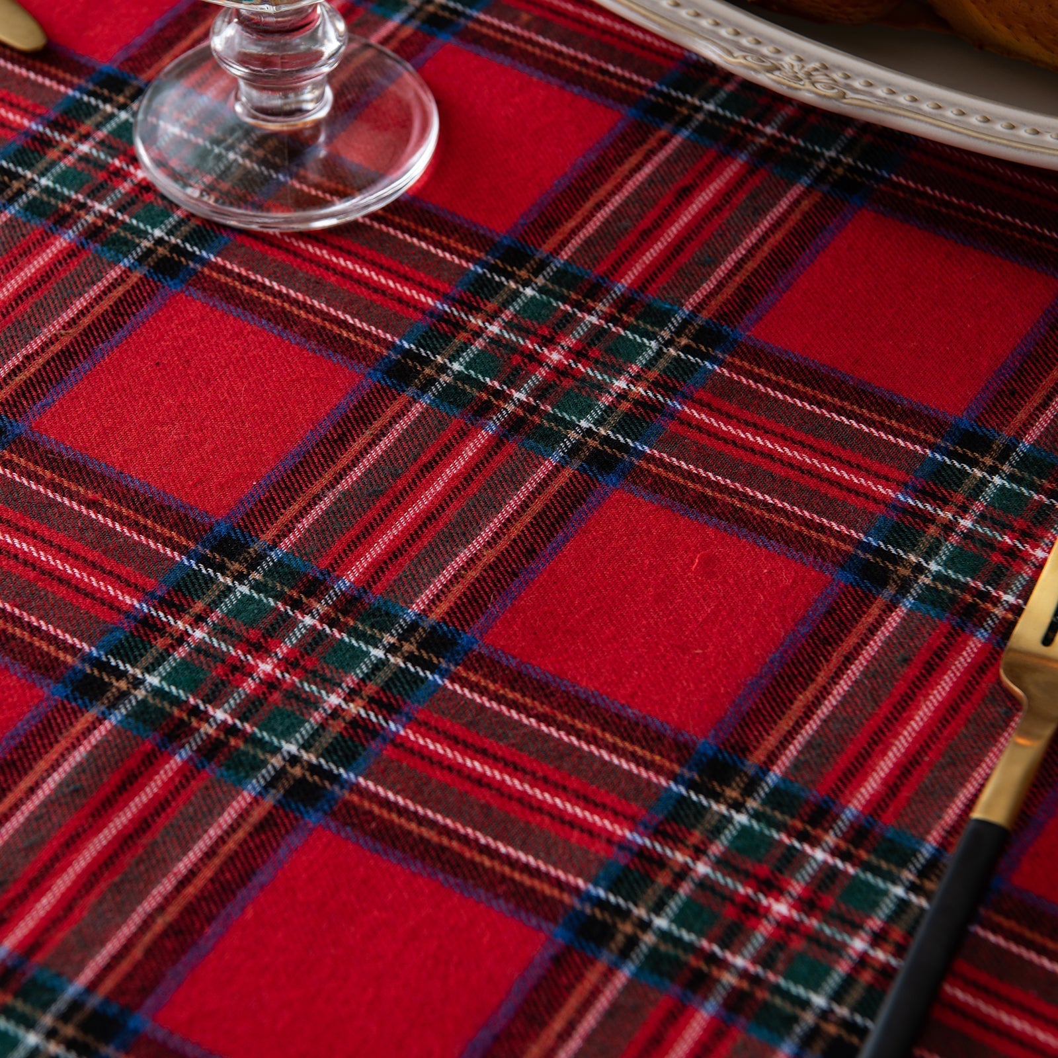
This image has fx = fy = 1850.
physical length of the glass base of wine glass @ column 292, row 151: 2.9 in
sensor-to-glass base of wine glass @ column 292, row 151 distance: 17.9 in
